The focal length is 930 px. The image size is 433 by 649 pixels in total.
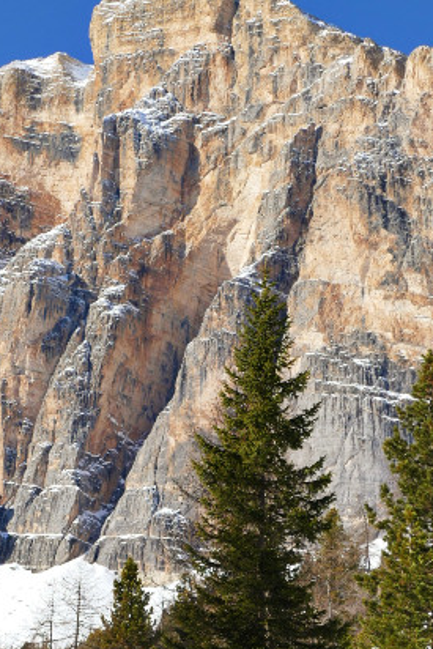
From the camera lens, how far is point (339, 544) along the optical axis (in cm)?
5754

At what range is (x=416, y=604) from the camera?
17.7m

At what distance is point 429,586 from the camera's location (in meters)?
17.9

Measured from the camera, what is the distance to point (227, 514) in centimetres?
2067

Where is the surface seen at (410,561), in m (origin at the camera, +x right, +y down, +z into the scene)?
(3.89, 4.75, 18.39)

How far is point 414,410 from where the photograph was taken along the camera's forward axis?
2000 cm

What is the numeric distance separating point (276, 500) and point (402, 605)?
3.76 meters

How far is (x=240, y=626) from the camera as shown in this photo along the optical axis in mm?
19062

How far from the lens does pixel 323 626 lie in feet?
63.2

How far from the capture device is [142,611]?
40763 millimetres

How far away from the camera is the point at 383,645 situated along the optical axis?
57.6 feet

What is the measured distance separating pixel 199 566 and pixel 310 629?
9.18ft

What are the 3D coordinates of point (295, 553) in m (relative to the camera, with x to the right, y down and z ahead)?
(1.70, 4.90, 19.56)

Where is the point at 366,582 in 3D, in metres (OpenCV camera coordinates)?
(3.12, 5.33, 18.93)
